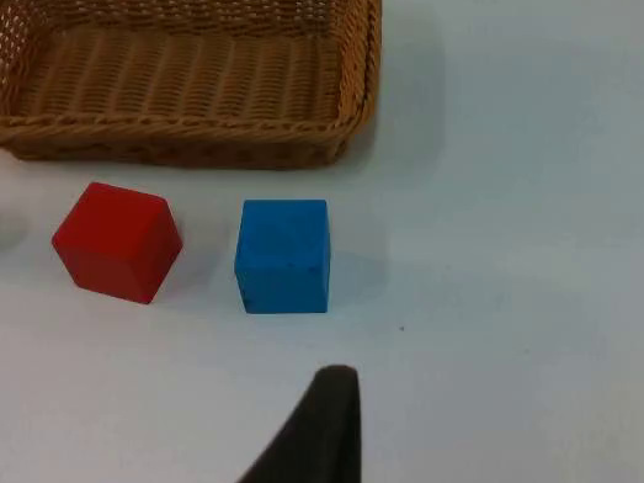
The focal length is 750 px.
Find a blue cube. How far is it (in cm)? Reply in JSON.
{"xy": [282, 255], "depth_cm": 41.7}
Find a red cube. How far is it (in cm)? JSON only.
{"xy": [118, 243], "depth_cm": 42.6}
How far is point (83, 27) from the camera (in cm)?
60.5
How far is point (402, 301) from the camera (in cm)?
45.7
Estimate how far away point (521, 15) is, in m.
0.643
